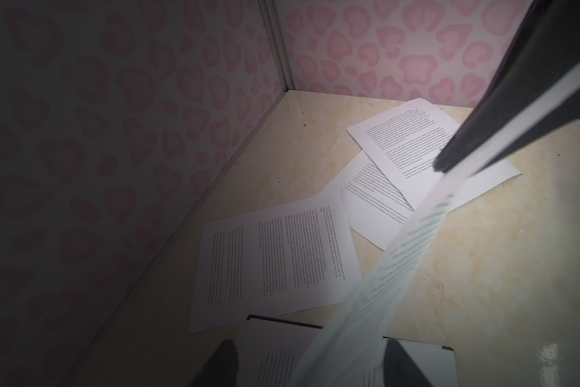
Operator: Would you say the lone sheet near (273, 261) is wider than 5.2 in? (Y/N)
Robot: Y
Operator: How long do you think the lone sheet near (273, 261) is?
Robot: roughly 11.6 in
